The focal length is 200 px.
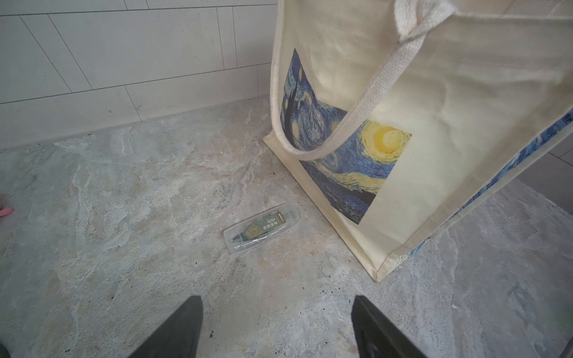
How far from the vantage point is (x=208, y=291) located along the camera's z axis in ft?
0.907

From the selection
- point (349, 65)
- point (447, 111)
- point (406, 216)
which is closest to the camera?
point (447, 111)

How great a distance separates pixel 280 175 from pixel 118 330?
1.045ft

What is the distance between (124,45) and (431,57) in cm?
55.0

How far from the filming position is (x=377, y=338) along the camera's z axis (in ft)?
0.233

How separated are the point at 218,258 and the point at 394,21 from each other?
0.315 metres

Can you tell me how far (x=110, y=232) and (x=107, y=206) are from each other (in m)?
0.052

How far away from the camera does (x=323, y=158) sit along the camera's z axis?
26.0 cm

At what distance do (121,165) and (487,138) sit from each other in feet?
1.740

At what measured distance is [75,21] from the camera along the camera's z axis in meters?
0.371

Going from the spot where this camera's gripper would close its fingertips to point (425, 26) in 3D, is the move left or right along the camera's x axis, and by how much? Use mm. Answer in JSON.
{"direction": "right", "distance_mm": 87}

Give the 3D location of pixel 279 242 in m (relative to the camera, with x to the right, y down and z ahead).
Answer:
(0.002, 0.083, 0.325)

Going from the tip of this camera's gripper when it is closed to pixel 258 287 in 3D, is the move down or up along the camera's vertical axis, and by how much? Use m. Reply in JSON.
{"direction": "down", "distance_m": 0.081}

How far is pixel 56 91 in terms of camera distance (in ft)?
1.390

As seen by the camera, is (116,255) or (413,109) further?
(116,255)

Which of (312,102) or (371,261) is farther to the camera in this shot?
(371,261)

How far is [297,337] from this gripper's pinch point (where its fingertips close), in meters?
0.202

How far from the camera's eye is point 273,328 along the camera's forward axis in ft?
0.839

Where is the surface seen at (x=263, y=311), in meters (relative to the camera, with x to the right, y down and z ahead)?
(-0.019, 0.153, 0.266)

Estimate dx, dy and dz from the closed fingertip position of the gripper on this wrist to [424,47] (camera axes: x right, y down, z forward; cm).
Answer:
(9.8, -13.9, 3.9)

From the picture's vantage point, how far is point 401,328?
266 millimetres

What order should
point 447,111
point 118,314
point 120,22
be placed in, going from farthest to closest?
point 120,22 → point 118,314 → point 447,111

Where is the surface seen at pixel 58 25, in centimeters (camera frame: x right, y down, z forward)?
(-40.1, -27.9, 36.6)

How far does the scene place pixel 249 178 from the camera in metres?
0.399

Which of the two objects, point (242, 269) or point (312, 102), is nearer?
point (312, 102)

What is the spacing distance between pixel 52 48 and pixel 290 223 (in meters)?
0.545

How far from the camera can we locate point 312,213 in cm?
36.2
